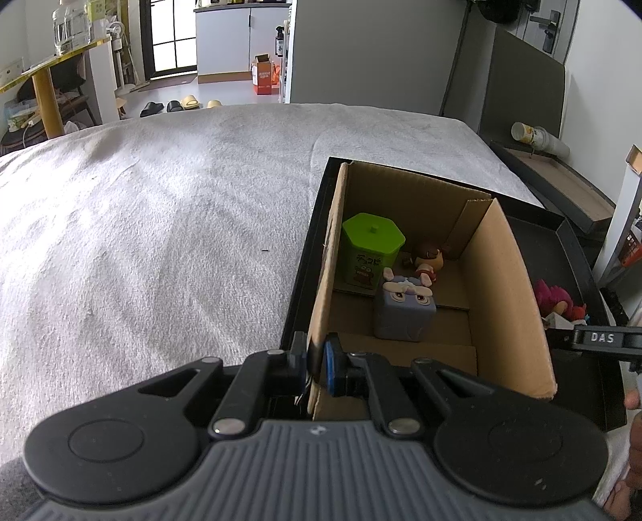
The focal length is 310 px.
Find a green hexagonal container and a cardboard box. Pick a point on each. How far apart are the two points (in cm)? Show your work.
Green hexagonal container: at (373, 239), depth ≈ 22.2 cm
Cardboard box: at (486, 330), depth ≈ 20.3 cm
Gap across the image ≈ 11.2 cm
Depth gap = 22.2 - 20.3 = 1.9 cm
Straight-line distance = √(gap across the image² + depth gap²) = √(11.2² + 1.9²) = 11.4 cm
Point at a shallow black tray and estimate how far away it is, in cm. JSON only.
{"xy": [556, 263], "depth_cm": 32.1}
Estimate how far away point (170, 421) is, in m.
0.060
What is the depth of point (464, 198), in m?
0.230
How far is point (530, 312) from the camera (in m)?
0.153
